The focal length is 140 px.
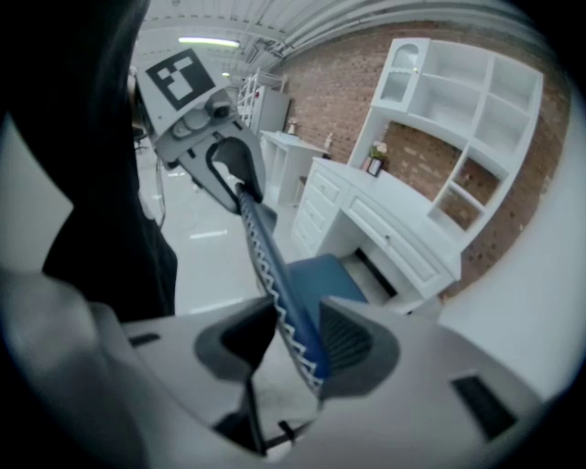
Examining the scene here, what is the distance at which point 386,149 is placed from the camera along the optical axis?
996 millimetres

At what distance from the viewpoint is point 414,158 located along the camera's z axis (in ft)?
2.68

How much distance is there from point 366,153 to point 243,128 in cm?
126.1

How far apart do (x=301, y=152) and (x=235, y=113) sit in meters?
1.47

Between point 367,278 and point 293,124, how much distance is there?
8.302 feet

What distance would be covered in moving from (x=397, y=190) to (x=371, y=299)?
940mm

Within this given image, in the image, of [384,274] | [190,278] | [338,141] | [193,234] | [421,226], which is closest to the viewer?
[421,226]

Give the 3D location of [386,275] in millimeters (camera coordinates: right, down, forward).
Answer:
(843, 428, 1129)

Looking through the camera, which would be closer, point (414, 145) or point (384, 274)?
point (414, 145)

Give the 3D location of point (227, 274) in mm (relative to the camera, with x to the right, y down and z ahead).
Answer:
(-493, 311, 874)

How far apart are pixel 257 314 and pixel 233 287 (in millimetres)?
905

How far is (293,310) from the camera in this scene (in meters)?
0.09

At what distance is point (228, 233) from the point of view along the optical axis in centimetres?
113.9

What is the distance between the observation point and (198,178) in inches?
4.96

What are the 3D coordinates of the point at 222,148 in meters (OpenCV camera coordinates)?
(-0.114, -0.124, 0.175)

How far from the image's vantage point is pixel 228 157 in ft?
0.61

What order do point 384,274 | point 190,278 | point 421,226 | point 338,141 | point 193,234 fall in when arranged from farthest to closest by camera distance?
1. point 338,141
2. point 384,274
3. point 193,234
4. point 190,278
5. point 421,226

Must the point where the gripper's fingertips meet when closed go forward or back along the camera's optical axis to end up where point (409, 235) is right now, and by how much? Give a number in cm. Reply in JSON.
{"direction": "forward", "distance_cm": 34.7}

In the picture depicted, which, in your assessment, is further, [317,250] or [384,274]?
[384,274]

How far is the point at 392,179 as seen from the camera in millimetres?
958

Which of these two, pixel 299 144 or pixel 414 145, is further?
pixel 299 144

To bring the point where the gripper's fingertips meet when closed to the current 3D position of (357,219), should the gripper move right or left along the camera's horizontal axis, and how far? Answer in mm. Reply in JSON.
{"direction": "right", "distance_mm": 315}

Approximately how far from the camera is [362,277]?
1215 mm

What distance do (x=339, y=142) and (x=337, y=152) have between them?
0.411ft

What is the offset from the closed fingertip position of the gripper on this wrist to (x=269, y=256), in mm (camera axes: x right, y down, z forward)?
(-17, -30, 9)

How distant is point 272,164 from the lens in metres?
1.92

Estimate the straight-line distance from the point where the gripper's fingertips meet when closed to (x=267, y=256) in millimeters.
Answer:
37
